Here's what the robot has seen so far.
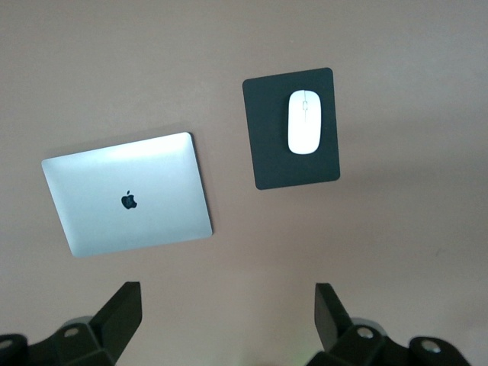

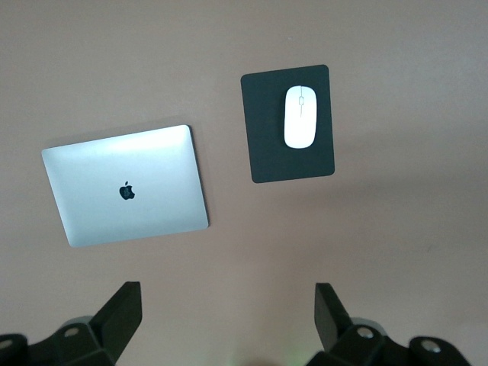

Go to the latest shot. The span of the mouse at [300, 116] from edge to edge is 6 centimeters.
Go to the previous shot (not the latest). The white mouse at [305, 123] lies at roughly 52 centimeters from the camera.
